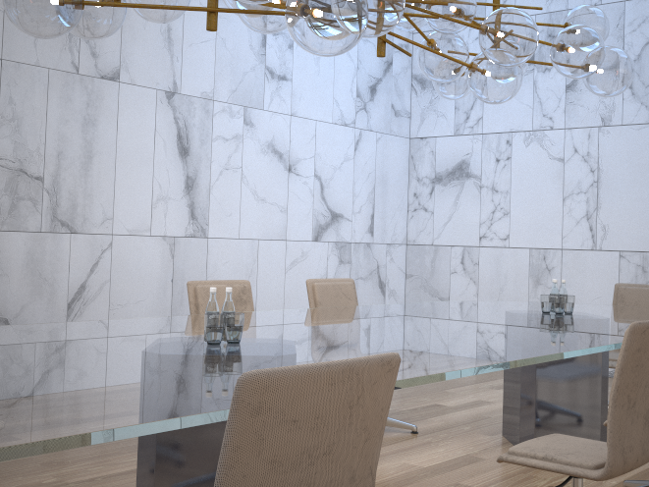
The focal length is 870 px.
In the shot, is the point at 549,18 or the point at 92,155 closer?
the point at 92,155

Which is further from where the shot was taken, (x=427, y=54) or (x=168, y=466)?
(x=427, y=54)

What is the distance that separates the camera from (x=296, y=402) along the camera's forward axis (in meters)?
1.74

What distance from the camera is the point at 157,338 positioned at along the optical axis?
11.7 feet

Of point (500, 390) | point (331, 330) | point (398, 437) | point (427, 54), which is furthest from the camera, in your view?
point (500, 390)

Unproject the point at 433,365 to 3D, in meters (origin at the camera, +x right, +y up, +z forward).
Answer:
(0.37, -0.41, 2.94)

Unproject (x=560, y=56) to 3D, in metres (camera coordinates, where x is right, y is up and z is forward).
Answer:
(1.21, 0.96, 4.38)

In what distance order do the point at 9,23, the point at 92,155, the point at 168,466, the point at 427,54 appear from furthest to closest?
the point at 92,155
the point at 9,23
the point at 427,54
the point at 168,466

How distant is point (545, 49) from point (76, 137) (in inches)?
193

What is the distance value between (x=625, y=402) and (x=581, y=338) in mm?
899

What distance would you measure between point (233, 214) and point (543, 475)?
4266 mm

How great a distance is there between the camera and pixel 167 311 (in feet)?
25.1

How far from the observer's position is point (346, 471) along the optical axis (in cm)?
193

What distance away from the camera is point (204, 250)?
794 cm

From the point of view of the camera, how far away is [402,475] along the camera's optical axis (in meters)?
4.72

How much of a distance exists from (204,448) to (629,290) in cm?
454

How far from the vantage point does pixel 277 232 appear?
860 cm

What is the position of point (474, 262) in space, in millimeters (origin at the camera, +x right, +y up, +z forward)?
(1660, -212, 9549)

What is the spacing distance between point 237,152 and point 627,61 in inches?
172

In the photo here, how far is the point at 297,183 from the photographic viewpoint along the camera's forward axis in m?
8.79

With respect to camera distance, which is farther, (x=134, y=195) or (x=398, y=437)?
(x=134, y=195)

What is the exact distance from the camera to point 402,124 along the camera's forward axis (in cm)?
1006

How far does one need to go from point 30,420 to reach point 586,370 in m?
4.05
